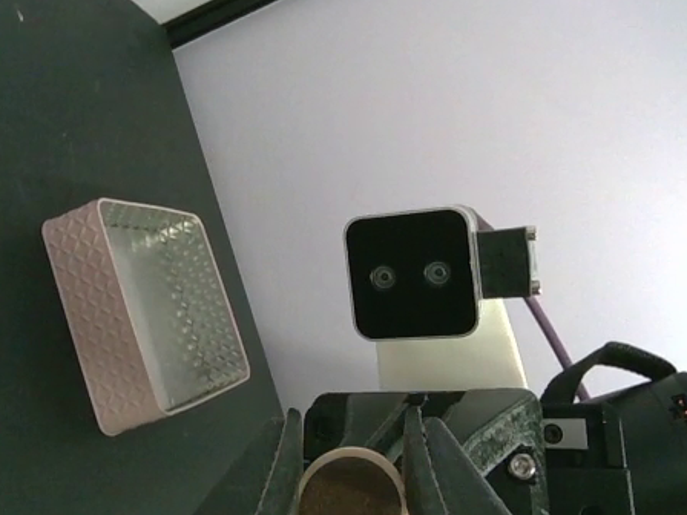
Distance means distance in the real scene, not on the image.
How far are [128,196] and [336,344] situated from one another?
0.338 metres

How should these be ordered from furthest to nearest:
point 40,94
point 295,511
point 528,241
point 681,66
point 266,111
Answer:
1. point 266,111
2. point 681,66
3. point 40,94
4. point 528,241
5. point 295,511

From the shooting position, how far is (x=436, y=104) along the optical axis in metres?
0.794

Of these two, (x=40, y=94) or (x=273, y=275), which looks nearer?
(x=40, y=94)

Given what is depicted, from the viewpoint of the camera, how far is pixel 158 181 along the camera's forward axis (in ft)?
2.165

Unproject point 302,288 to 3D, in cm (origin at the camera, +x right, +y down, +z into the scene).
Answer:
(-5.5, 4.2, 81.5)

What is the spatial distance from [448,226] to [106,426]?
34.7 centimetres

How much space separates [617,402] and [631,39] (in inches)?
25.49

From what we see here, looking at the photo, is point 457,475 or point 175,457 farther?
point 175,457

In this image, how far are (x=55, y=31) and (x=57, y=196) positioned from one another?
0.629 ft

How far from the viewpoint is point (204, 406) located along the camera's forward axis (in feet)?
1.921

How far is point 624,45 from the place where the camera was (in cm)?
74.2

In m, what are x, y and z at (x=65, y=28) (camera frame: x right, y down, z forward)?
(-0.276, -0.227, 0.589)

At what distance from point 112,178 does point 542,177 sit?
505 millimetres

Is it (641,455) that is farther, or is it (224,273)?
(224,273)

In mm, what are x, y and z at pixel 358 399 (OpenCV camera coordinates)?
(4, 41, 174)

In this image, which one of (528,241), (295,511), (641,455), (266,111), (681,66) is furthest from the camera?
(266,111)

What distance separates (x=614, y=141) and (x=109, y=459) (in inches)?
25.75

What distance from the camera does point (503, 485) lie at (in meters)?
0.157

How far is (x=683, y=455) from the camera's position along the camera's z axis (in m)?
0.224

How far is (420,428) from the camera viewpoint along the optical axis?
0.085 metres

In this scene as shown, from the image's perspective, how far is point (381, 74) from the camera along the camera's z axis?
0.816 metres

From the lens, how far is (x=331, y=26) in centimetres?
84.0
